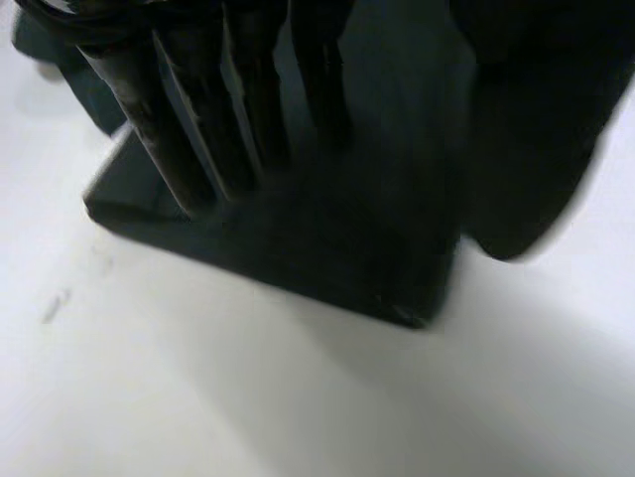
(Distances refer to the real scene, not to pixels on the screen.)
How far do you reckon the spot at pixel (82, 170) is from the spot at pixel (64, 113)? Round it. 10 centimetres.
What distance separates the spot at pixel (82, 170) from the camera? Round it. 43 centimetres.
Along the viewing direction, how far away is the spot at pixel (74, 159)? Round it. 44 centimetres.
What depth does the camera see the spot at pixel (64, 113) at? Round it. 47 centimetres.
